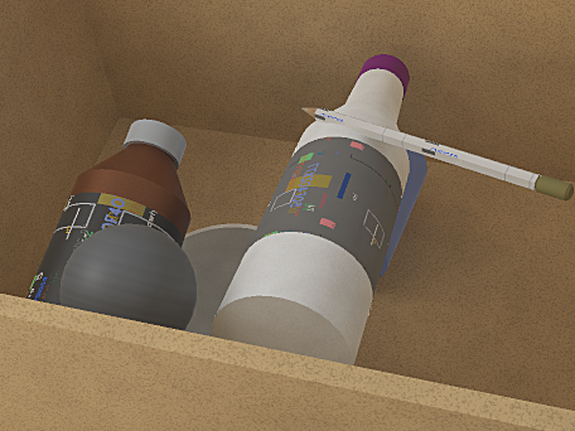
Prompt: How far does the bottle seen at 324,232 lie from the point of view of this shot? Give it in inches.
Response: Its depth is about 14.2 inches.

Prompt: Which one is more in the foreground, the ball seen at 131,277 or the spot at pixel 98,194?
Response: Looks like the ball seen at 131,277.

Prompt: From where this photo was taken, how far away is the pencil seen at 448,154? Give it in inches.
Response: Around 15.3 inches.

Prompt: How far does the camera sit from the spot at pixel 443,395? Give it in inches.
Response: It's about 10.2 inches away.

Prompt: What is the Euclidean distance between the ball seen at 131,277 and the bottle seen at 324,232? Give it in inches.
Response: It's about 3.4 inches.

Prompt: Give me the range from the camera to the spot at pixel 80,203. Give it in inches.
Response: 15.3 inches.

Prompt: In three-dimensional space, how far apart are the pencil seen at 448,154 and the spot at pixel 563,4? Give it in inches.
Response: Straight line: 6.0 inches.

